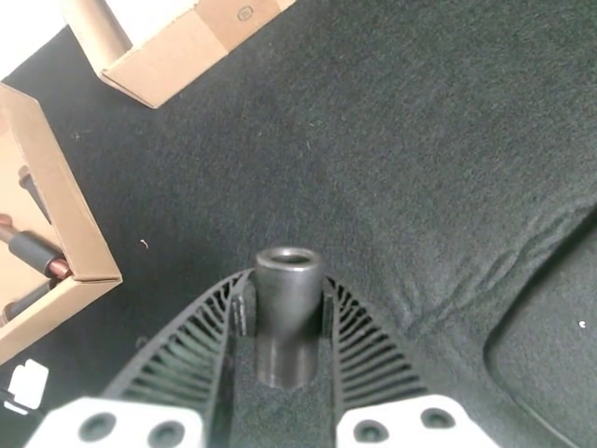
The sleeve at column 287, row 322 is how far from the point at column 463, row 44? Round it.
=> 19 cm
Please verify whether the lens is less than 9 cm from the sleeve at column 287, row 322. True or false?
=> false
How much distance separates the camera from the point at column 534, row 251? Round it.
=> 21 cm
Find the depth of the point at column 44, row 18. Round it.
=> 29 cm
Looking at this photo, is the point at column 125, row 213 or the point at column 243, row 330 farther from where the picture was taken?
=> the point at column 125, row 213
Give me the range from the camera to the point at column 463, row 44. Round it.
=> 23 cm
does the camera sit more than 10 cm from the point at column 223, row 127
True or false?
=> true
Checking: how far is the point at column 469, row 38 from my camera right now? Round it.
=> 23 cm
